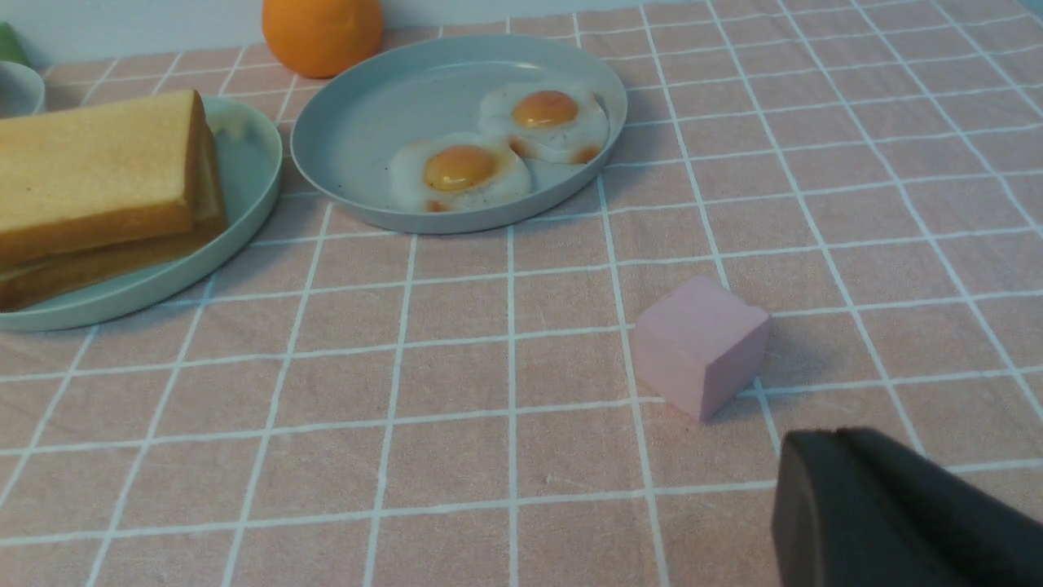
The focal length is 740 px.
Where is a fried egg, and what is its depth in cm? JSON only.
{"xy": [544, 115], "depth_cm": 42.7}
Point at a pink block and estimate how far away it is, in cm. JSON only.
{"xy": [701, 333], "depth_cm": 26.2}
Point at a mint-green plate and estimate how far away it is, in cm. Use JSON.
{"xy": [248, 139], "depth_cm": 43.8}
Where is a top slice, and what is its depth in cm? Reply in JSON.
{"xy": [95, 160], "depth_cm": 36.2}
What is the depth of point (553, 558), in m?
0.245
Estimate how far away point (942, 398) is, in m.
0.277
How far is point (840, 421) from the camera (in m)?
0.274
